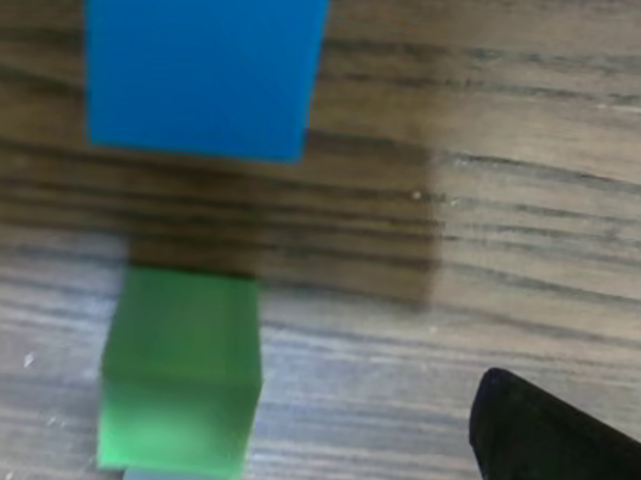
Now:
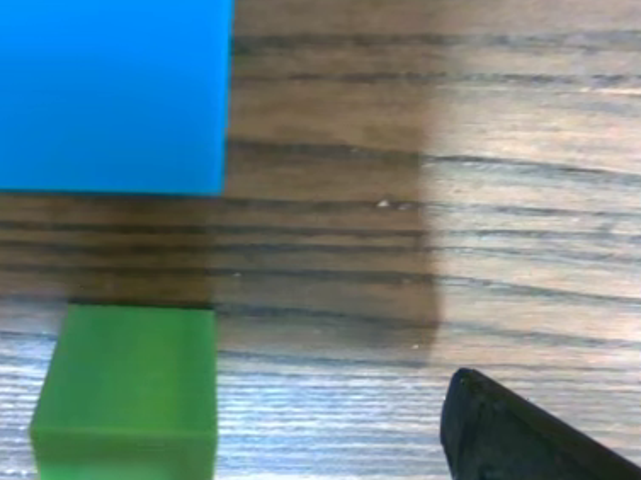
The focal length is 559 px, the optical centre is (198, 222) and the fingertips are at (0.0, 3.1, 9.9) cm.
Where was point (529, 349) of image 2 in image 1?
[536, 340]
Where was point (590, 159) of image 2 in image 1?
[604, 168]
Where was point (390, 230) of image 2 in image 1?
[420, 219]
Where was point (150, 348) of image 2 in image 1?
[203, 308]
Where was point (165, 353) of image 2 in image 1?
[216, 313]
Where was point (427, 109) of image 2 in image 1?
[464, 113]
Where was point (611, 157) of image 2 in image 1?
[622, 168]
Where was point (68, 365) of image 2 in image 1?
[130, 316]
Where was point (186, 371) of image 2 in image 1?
[234, 329]
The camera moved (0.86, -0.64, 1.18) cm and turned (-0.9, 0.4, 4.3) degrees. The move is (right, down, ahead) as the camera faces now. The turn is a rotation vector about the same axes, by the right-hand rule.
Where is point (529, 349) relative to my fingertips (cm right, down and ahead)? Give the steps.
Same point in image 1: (536, 340)
Lens distortion: small
With the camera's turn undone = (536, 340) rotated by (0.9, -0.4, -4.3) degrees = (537, 305)
Parallax in y = 305 - 349 = -44 px
Pixels from centre = 305 - 222 = 83 px
Depth = (focal length * move down - pixels from centre * move ahead) / parallax = (559 * (-0.64) - 83 * 1.18) / (-44) = (-357.76 - 97.94) / (-44) = -455.7 / (-44) = 10.4 cm
Right of the camera = (x - centre x) * depth / focal length = (529 - 198) * 10.4 / 559 = 6.2 cm
Down from the camera = (y - centre y) * depth / focal length = (349 - 222) * 10.4 / 559 = 2.4 cm
From the fingertips = (right, down, depth) - fingertips = (6.2, 2.4, 10.4) - (0.0, 3.1, 9.9) = (6.2, -0.7, 0.5) cm
Is that point where the fingertips would close? no
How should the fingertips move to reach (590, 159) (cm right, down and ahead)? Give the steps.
Same point in image 1: (604, 168)
Lens distortion: small
With the camera's turn undone = (604, 168) rotated by (0.9, -0.4, -4.3) degrees = (593, 129)
Parallax in y = 129 - 159 = -30 px
Pixels from centre = 129 - 222 = -93 px
Depth = (focal length * move down - pixels from centre * move ahead) / parallax = (559 * (-0.64) - (-93) * 1.18) / (-30) = (-357.76 - (-109.74)) / (-30) = -248.02 / (-30) = 8.3 cm
Right of the camera = (x - centre x) * depth / focal length = (590 - 198) * 8.3 / 559 = 5.8 cm
Down from the camera = (y - centre y) * depth / focal length = (159 - 222) * 8.3 / 559 = -0.9 cm
From the fingertips = (right, down, depth) - fingertips = (5.8, -0.9, 8.3) - (0.0, 3.1, 9.9) = (5.8, -4.0, -1.6) cm
Is that point where the fingertips would close? no
